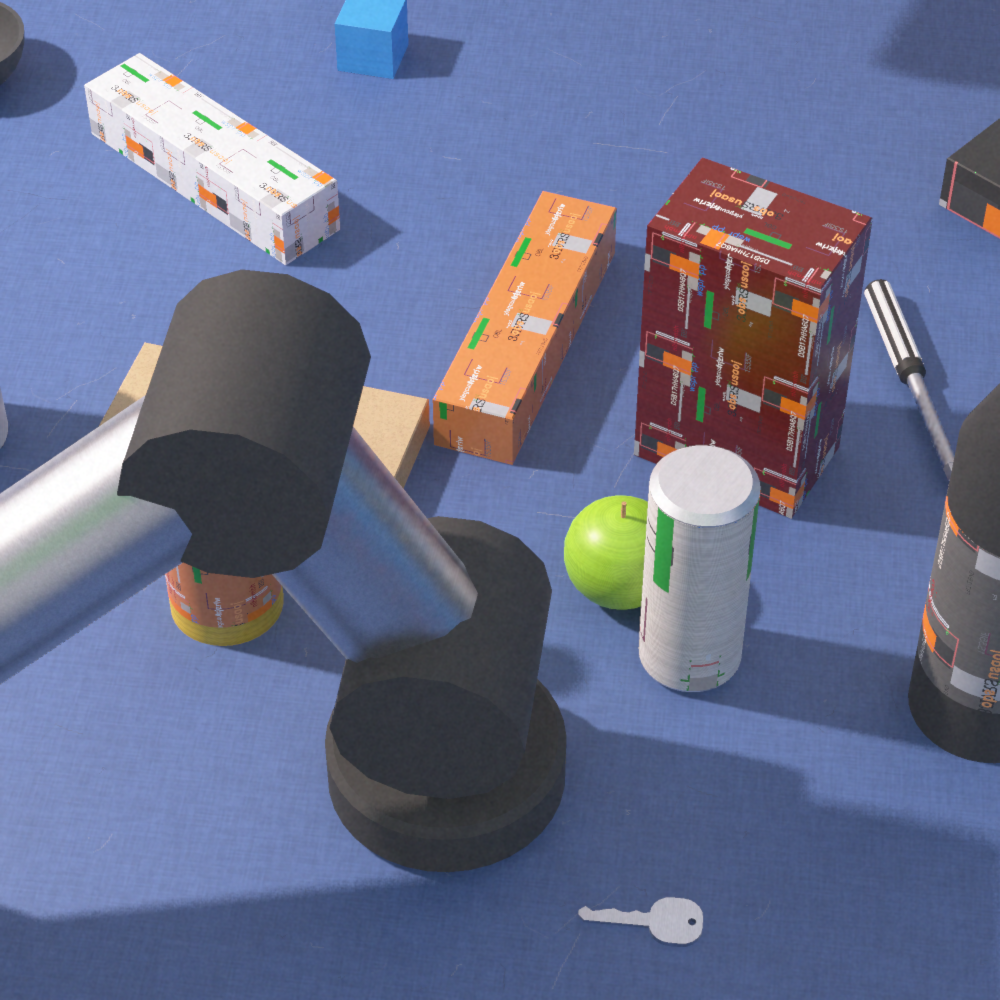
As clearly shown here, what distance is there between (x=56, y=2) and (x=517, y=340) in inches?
19.07

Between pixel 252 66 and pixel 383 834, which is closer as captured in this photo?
pixel 383 834

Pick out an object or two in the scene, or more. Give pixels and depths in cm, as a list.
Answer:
- key (659, 920): 115.5 cm
- box (749, 327): 125.1 cm

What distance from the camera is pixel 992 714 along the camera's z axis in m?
1.192

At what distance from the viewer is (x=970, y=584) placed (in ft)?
3.733

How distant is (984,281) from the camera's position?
4.800ft

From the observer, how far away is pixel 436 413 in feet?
4.430

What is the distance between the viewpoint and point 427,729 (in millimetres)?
1107

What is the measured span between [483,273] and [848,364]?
0.257 meters

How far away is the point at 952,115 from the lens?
1.571 metres

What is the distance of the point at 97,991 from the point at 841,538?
0.466 meters

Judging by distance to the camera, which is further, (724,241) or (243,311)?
(724,241)

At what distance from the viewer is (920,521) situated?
4.368ft

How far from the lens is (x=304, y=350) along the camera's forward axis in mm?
1026

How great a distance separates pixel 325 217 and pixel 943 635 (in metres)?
0.497

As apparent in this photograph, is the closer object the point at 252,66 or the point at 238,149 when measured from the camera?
the point at 238,149

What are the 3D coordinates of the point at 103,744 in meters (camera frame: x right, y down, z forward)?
(-0.199, 0.123, 1.229)

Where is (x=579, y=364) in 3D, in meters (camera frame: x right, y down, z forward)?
(0.046, -0.078, 1.415)
